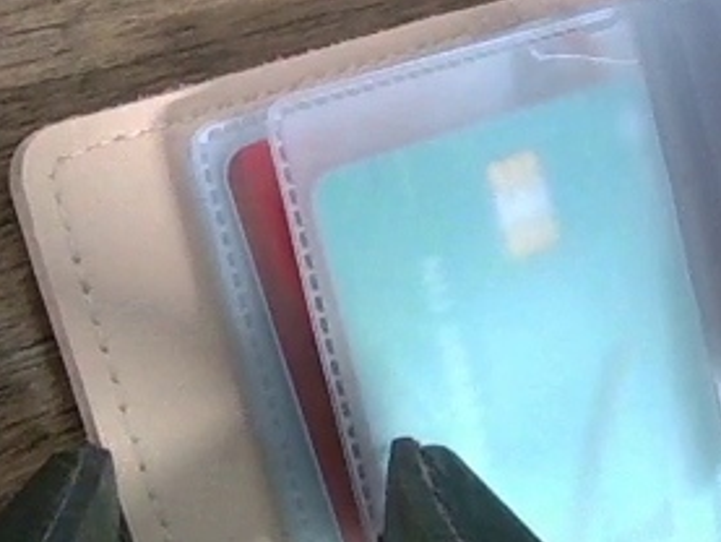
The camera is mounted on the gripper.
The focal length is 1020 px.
At what distance from the camera does the teal card seen at <550, 368> appear? Tell me briefly. I'd say 0.122 meters.
The surface at <264, 147> is it farther from camera than the surface at <529, 35>? Yes or no? No
Camera distance of the surface at <326, 316>? Tell me briefly. About 0.107 meters from the camera.
For this image, determine the depth of the surface at <11, 87>. Tell me briefly. 0.094 meters from the camera.
